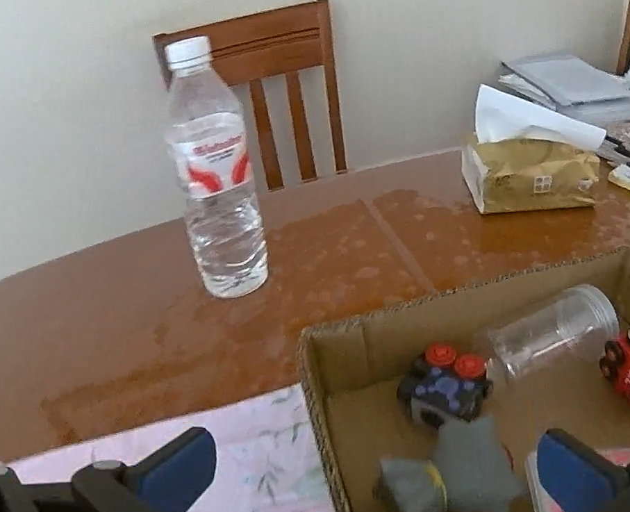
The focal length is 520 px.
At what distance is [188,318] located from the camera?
0.445 m

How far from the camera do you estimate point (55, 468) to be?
1.049 ft

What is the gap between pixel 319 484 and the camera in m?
0.294

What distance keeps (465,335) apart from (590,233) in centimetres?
23.2

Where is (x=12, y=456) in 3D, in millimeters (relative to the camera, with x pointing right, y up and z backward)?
(-250, -151, -342)

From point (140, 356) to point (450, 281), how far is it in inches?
10.71

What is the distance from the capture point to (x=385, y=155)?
4.413ft

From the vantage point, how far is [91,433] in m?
0.353

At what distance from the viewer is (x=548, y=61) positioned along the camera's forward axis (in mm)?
1246

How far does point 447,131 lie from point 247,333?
110.6 centimetres

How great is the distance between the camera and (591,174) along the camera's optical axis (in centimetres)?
47.3

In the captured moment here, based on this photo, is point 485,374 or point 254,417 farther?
point 254,417

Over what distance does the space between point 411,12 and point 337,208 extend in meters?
0.838

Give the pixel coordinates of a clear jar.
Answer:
[550,331]

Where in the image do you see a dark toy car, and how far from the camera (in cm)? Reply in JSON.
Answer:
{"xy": [449, 390], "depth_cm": 28.7}

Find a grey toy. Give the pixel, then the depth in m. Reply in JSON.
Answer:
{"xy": [449, 481], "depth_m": 0.229}

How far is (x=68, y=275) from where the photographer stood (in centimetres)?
53.5

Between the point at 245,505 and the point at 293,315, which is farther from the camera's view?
the point at 293,315

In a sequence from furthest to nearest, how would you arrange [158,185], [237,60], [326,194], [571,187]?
[158,185]
[237,60]
[326,194]
[571,187]

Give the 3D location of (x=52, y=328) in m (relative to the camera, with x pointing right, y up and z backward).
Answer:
(-0.263, -0.065, -0.464)

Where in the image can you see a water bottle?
(217, 164)
